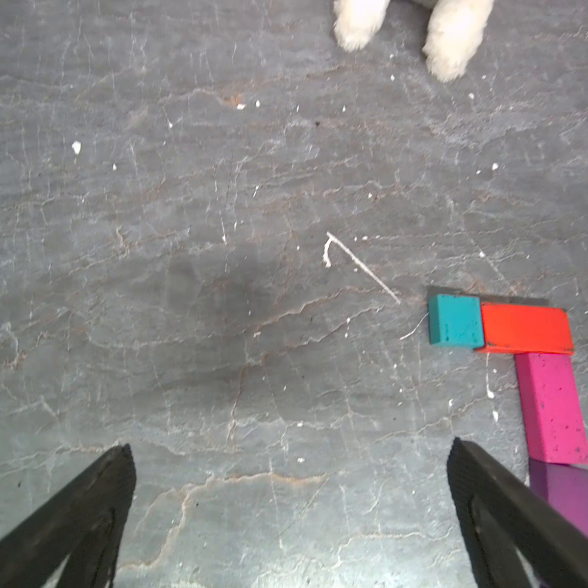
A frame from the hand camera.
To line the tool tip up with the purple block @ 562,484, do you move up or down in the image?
Down.
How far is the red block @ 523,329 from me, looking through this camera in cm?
21.7 cm.
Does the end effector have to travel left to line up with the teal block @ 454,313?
No.
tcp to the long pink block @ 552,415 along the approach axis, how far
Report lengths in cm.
8.4 cm.
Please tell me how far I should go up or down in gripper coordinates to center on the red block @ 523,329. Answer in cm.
3.6 cm down.
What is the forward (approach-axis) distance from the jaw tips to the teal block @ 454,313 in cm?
12.3 cm.
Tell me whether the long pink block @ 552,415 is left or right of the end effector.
Right.
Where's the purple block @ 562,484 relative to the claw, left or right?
Right.
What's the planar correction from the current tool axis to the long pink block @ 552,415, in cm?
16.1 cm right and 7.3 cm down.
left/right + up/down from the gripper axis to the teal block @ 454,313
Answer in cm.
10.8 cm right and 2.8 cm down.
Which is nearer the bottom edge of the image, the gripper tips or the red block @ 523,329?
The gripper tips.
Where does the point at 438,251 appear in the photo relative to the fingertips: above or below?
Above.
